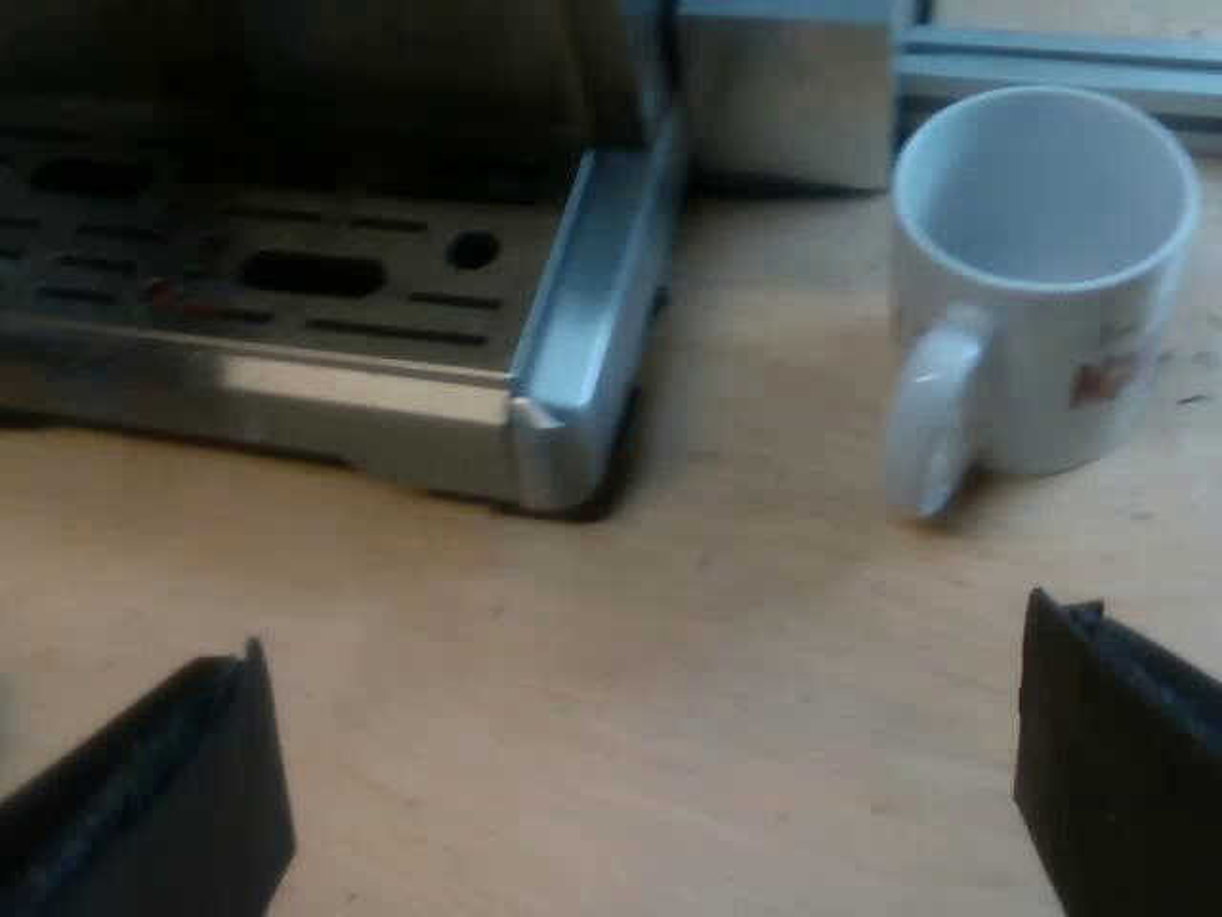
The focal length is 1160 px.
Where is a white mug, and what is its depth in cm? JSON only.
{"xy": [1041, 287], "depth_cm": 30.3}
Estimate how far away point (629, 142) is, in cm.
40.2
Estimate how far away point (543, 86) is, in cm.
39.7
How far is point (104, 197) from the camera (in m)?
0.425
